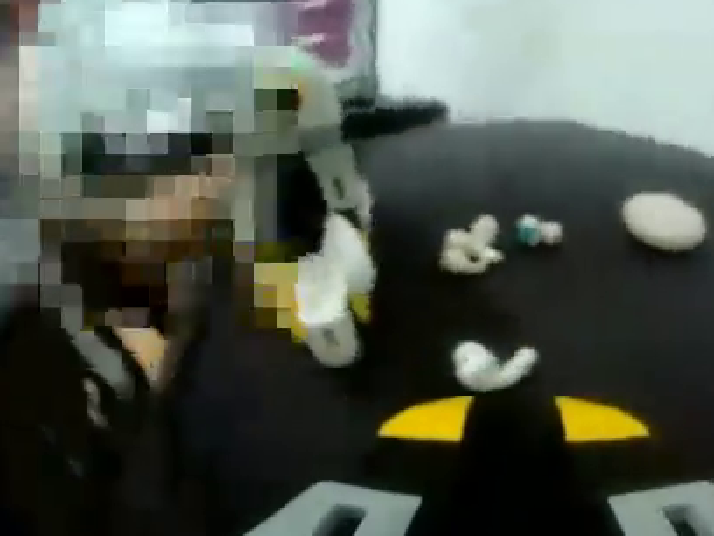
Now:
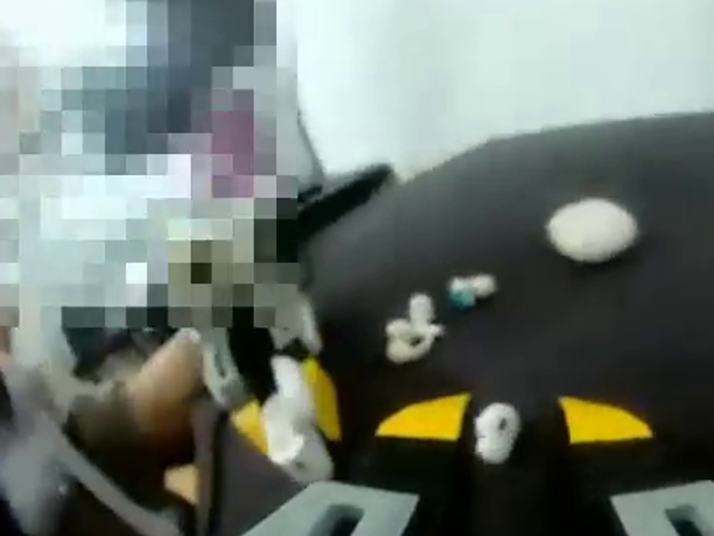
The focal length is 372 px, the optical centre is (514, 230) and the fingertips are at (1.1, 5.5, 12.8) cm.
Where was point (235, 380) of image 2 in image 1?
[268, 232]
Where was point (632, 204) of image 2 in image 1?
[707, 211]
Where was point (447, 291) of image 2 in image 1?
[515, 224]
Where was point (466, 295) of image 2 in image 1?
[532, 233]
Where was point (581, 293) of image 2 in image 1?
[638, 273]
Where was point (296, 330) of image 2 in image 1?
[352, 201]
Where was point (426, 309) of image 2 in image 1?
[490, 232]
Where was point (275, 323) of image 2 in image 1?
[328, 186]
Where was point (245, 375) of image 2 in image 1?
[283, 228]
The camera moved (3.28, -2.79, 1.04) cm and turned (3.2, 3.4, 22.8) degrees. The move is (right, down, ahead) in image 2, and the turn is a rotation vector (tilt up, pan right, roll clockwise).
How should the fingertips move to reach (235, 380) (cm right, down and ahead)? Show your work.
Same point in image 1: (268, 232)
Lens distortion: too large to triangulate
Depth by eye ≈ 16.3 cm
Right of the camera ≈ -16.8 cm
Down from the camera ≈ 9.1 cm
From the fingertips = (right, down, depth) - fingertips = (-16.8, 9.1, 16.3) - (1.1, 5.5, 12.8) = (-17.9, 3.6, 3.5) cm
Between the fingers? no
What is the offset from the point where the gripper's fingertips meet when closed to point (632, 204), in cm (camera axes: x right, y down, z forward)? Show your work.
Same point in image 1: (707, 211)
Lens distortion: too large to triangulate
Depth by eye ≈ 28.6 cm
Right of the camera ≈ 9.4 cm
Down from the camera ≈ -2.1 cm
From the fingertips = (right, down, depth) - fingertips = (9.4, -2.1, 28.6) - (1.1, 5.5, 12.8) = (8.3, -7.6, 15.8) cm
Between the fingers? no
